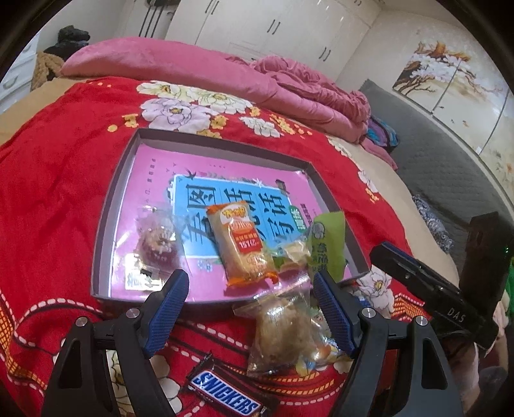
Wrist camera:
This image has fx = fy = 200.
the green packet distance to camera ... 19.4 cm
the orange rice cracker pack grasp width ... 4.1 cm
